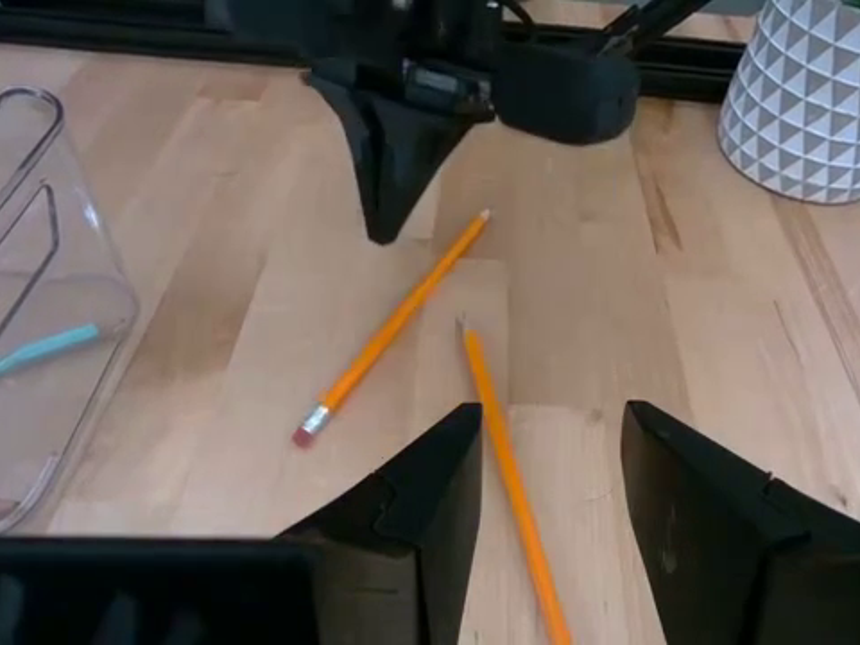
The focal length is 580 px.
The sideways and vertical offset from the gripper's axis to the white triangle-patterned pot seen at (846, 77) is 19.3cm right and 7.9cm up.
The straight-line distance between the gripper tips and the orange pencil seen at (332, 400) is 18.9cm.
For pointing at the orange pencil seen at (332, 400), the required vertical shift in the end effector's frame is down.
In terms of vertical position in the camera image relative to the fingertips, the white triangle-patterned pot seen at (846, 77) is further up.
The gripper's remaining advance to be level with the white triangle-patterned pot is 27.6cm.
